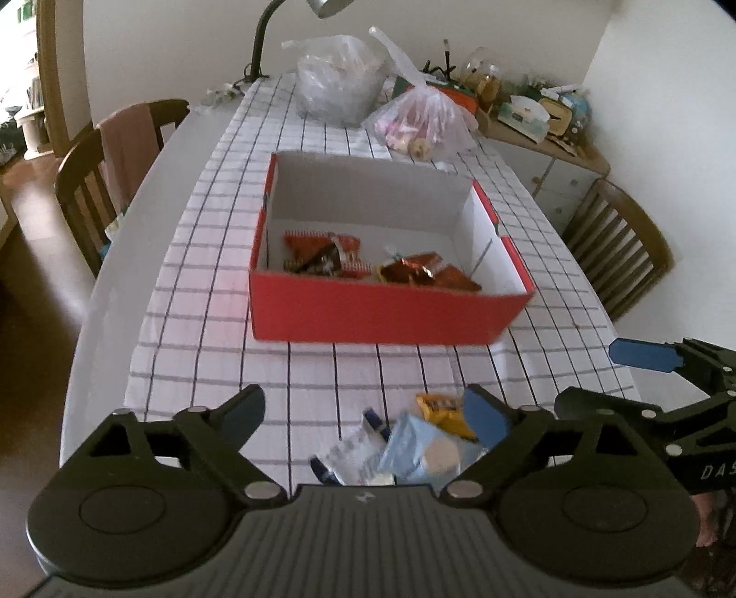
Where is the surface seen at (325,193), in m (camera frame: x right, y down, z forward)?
(-0.051, -0.151, 0.440)

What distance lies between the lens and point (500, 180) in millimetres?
701

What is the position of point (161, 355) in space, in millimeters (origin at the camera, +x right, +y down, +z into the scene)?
(-206, 50, 307)

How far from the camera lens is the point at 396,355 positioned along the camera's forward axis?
1.206 ft

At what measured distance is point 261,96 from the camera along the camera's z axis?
0.728m

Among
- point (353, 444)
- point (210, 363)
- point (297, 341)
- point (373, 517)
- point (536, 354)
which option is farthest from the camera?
point (536, 354)

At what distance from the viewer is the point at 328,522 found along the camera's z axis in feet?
0.165

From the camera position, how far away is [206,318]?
346mm

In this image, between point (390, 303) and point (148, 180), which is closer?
point (390, 303)

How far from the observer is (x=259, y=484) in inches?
2.43

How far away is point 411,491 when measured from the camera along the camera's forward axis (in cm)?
5.8

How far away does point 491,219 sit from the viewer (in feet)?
1.295

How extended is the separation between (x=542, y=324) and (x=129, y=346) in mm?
524

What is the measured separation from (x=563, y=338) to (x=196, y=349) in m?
0.474

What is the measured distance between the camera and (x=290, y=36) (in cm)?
77.8

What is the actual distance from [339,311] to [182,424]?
0.229 meters

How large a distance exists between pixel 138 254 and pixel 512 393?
0.497 m

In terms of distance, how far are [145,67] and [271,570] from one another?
124.3cm

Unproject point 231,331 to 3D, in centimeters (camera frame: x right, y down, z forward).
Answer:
(-13.9, 2.6, 34.3)

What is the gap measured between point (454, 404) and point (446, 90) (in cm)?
65.7

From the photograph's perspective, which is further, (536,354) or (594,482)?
(536,354)

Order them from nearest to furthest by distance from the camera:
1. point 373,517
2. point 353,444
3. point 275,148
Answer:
point 373,517
point 353,444
point 275,148

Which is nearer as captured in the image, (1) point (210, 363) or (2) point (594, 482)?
(2) point (594, 482)
